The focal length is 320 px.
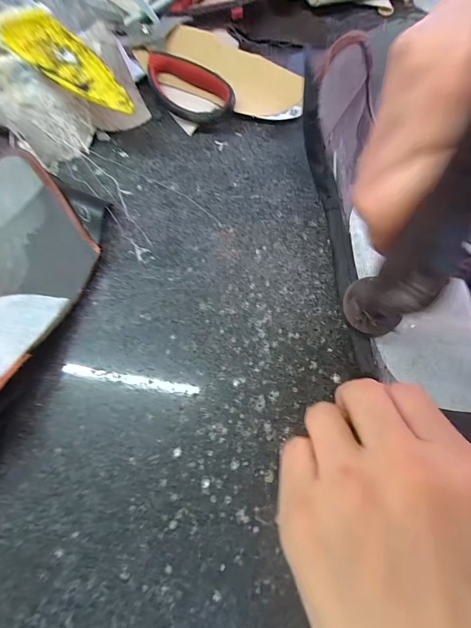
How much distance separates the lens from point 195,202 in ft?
0.773

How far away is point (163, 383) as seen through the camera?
190 mm

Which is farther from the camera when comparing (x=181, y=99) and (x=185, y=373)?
(x=181, y=99)

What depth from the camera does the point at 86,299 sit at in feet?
0.685

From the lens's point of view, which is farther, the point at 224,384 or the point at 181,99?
the point at 181,99

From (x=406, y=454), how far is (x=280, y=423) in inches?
3.07

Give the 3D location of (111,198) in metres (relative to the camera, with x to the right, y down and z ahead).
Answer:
(-0.092, -0.086, 0.237)

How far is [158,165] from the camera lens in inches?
9.76

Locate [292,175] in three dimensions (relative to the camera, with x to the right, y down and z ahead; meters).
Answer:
(0.043, -0.105, 0.243)

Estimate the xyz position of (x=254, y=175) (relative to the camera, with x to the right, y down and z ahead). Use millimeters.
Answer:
(14, -106, 244)

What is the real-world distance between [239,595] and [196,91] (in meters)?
0.339

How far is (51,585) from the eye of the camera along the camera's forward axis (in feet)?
0.515

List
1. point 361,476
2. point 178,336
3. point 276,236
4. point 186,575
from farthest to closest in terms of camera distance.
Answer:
point 276,236 > point 178,336 > point 186,575 > point 361,476

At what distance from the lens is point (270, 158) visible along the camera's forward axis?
249 mm

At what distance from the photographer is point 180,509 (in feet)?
0.550

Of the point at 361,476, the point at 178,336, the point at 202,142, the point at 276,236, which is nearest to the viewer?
the point at 361,476

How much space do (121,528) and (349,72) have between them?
287 millimetres

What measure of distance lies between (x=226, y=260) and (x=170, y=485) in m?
0.137

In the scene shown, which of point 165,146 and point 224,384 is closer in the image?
point 224,384

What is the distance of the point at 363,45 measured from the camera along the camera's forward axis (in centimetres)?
19.1

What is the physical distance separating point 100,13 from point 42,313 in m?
0.312

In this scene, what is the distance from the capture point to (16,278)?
0.207 meters

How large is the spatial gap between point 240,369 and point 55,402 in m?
0.107
